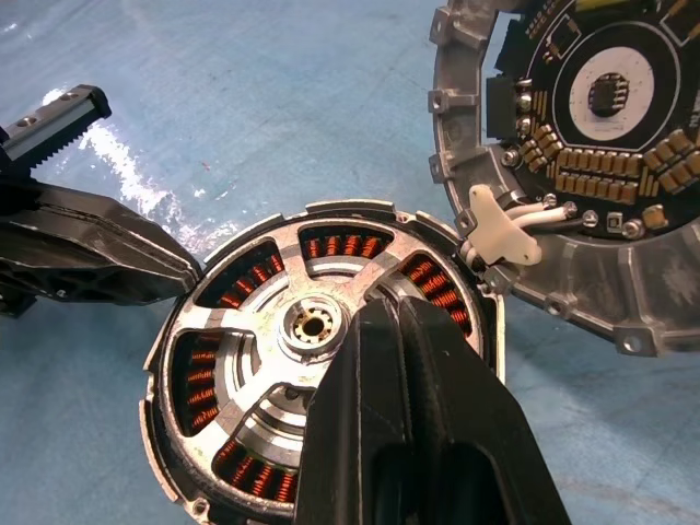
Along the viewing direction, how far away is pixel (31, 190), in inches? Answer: 5.1 in.
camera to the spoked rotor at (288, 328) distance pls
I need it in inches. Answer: 4.4 in.
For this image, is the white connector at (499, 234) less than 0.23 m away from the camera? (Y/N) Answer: Y.
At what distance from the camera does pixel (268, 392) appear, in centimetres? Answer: 10.7 cm.
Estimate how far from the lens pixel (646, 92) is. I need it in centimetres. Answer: 7.7 cm.
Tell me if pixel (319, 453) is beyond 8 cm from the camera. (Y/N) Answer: N.
